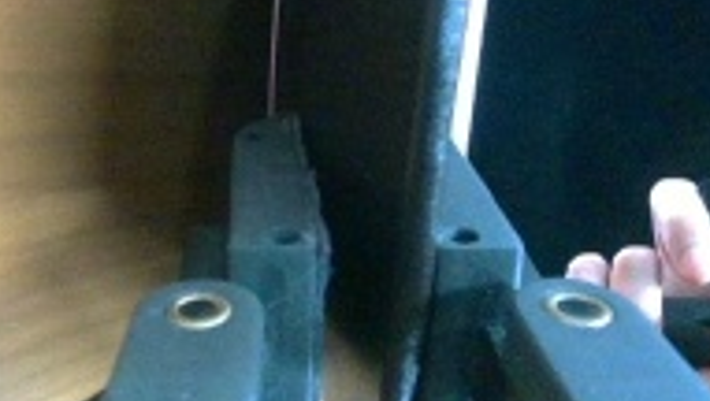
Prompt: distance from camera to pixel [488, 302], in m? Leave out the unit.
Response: 0.080

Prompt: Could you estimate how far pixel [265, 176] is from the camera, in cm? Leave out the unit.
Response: 9.7

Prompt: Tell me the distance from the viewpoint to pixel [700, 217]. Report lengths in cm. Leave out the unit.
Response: 30.7

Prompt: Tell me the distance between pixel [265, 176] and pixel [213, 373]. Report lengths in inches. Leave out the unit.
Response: 1.5

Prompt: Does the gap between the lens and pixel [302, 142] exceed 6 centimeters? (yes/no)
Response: Yes

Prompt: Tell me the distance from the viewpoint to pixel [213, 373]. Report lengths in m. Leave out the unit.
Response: 0.064

